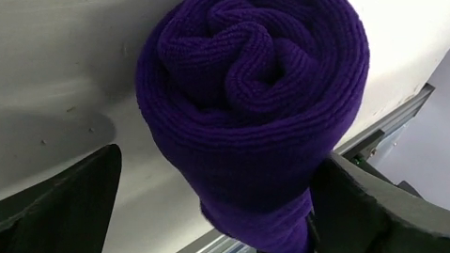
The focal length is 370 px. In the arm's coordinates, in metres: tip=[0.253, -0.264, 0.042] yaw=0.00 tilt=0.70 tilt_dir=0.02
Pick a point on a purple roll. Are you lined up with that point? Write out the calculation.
Purple roll: at (252, 71)
Where the gripper would land if it went straight down: (168, 98)
Error right in the picture: about 0.004 m
Error up in the picture: about 0.051 m
Picture right, in the arm's axes = (cos(yaw), sin(yaw)) = (cos(0.00), sin(0.00)) = (1.000, 0.000)
Picture up, in the arm's axes = (-sin(yaw), cos(yaw)) = (0.000, 1.000)
Move = error right * picture right + error up * picture up = 0.004 * (1.000, 0.000) + 0.051 * (0.000, 1.000) = (0.004, 0.051) m
Target = tip + move = (0.253, -0.264) + (0.004, 0.051) = (0.257, -0.213) m
Distance to move = sqrt(0.004^2 + 0.051^2) = 0.051 m
Lined up (within 0.02 m)? 0.051 >= 0.02, so no
